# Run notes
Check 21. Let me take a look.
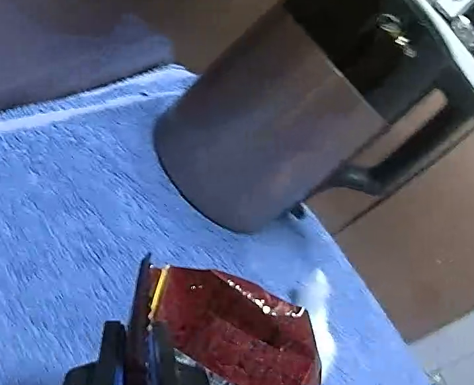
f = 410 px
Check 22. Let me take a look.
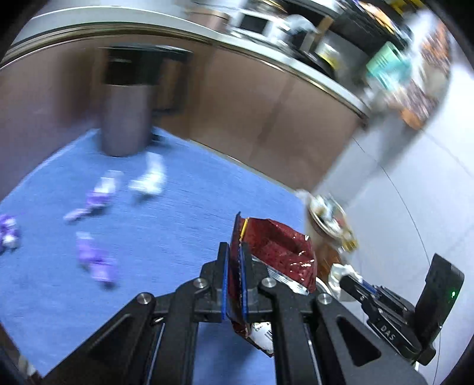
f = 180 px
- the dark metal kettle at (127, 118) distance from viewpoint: 291 mm.
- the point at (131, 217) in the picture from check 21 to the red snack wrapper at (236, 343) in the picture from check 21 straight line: 172 mm.
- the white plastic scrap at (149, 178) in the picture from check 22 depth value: 295 mm.
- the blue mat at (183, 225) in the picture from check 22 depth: 290 mm.
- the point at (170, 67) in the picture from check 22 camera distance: 294 mm.
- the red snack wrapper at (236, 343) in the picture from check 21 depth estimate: 132 mm.
